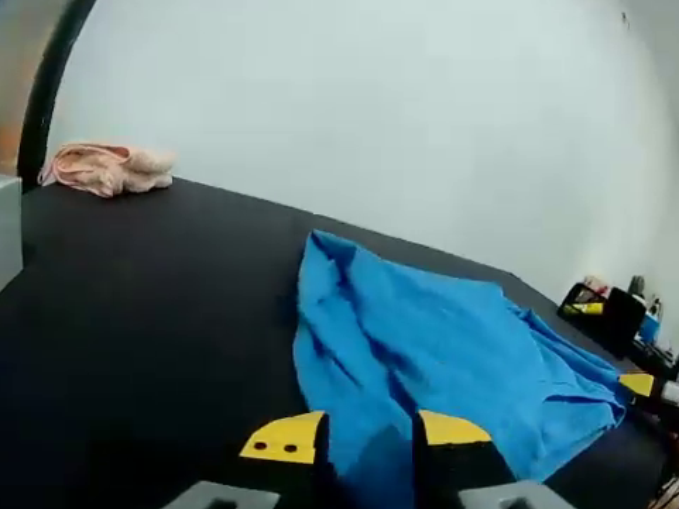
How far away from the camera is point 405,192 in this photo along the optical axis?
26.39 inches

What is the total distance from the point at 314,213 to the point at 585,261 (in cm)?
121.8

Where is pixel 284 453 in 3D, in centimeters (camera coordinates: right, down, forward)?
(-1.8, 5.8, 7.3)

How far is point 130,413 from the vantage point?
8.9 centimetres

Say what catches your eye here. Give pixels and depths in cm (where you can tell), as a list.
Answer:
- pink cloth (105, 167)
- black table (147, 323): 14.6 cm
- blue cloth (445, 353)

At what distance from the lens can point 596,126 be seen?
74.0cm

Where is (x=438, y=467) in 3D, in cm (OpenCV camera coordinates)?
(2.6, 5.8, 6.3)

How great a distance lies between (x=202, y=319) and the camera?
0.172m

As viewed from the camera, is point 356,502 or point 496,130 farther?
point 496,130

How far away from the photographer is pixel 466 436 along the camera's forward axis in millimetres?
77

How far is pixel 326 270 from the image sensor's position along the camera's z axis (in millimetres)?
280

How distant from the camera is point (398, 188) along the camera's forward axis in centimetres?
66.1

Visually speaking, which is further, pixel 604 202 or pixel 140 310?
pixel 604 202

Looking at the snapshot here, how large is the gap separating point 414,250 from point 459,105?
37.4 cm

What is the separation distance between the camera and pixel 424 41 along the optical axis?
1.732 ft

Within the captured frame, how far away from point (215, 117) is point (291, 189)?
0.221 metres

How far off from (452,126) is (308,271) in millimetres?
567

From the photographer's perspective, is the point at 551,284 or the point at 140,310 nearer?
the point at 140,310
